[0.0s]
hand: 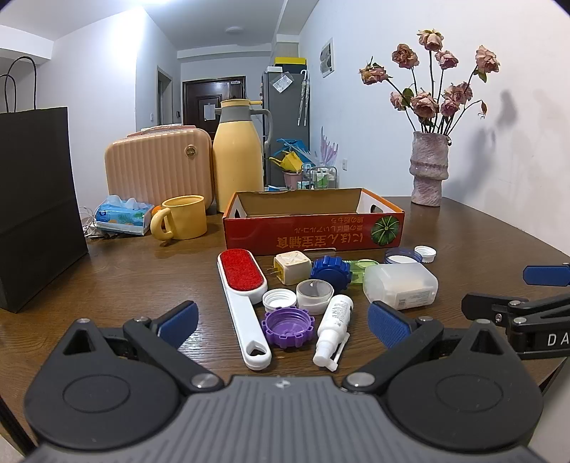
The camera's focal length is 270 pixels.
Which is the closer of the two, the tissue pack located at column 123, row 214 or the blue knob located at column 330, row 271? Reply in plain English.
Out of the tissue pack located at column 123, row 214 and the blue knob located at column 330, row 271, closest to the camera is the blue knob.
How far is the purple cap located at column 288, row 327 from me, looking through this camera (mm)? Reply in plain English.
The depth at the purple cap located at column 288, row 327 is 275 millimeters.
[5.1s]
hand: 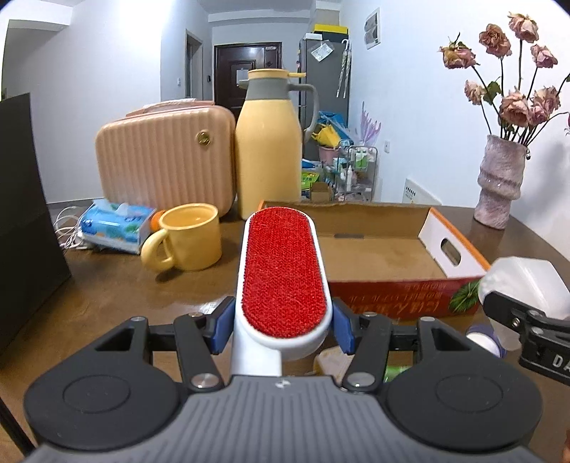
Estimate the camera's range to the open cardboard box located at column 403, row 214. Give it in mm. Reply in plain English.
The distance between the camera and the open cardboard box located at column 403, row 214 comes out to 468 millimeters.
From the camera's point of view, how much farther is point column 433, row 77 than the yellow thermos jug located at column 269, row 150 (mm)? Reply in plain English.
Compared with the yellow thermos jug located at column 269, row 150, point column 433, row 77 is farther from the lens by 567 millimeters.
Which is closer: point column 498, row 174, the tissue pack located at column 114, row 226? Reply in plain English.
In the depth comparison of point column 498, row 174 and the tissue pack located at column 114, row 226, the closer one is the tissue pack located at column 114, row 226.
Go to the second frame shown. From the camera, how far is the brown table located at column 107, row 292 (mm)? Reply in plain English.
The estimated depth of the brown table located at column 107, row 292 from the camera is 337 millimeters.
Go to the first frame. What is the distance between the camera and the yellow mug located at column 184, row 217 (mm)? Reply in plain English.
The estimated depth of the yellow mug located at column 184, row 217 from the camera is 521 millimeters.
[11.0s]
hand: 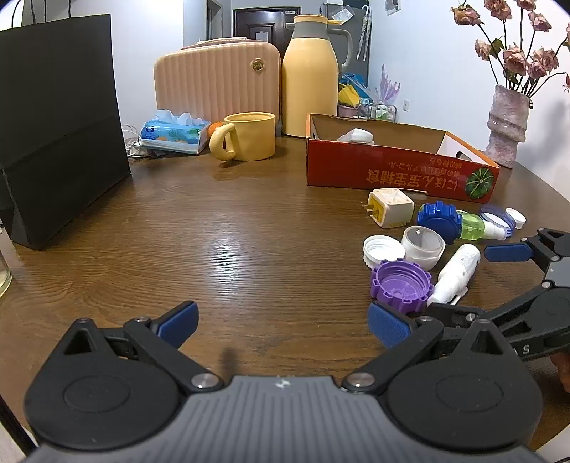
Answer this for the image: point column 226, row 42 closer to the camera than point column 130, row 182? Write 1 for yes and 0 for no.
0
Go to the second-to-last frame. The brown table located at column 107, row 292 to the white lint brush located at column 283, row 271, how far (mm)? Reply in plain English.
The brown table located at column 107, row 292 and the white lint brush located at column 283, row 271 are 335 millimeters apart.
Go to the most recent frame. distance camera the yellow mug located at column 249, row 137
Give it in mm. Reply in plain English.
From where the picture was taken, the yellow mug located at column 249, row 137 is about 440 millimeters away.
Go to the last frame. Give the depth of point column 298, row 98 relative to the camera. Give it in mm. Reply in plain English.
From where the picture was taken, point column 298, row 98 is about 551 millimeters away.
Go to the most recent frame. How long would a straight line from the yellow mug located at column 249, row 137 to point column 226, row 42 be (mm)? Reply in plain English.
The segment joining the yellow mug located at column 249, row 137 and point column 226, row 42 has a length of 340 millimeters.
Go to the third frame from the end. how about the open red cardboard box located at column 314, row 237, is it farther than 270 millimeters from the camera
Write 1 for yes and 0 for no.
1
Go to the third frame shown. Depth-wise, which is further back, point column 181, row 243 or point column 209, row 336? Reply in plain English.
Comparing how far point column 181, row 243 and point column 209, row 336 are from the camera, the farther is point column 181, row 243.
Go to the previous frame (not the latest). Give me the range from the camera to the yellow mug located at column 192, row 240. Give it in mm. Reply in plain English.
The yellow mug located at column 192, row 240 lies at roughly 373 millimeters from the camera.
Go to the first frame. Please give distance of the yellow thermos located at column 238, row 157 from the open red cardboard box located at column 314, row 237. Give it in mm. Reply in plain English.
Going straight from the yellow thermos located at column 238, row 157 to the open red cardboard box located at column 314, row 237 covers 340 millimeters.
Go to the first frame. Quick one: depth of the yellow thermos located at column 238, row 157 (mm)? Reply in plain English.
Measured from the camera, the yellow thermos located at column 238, row 157 is 661 millimeters away.
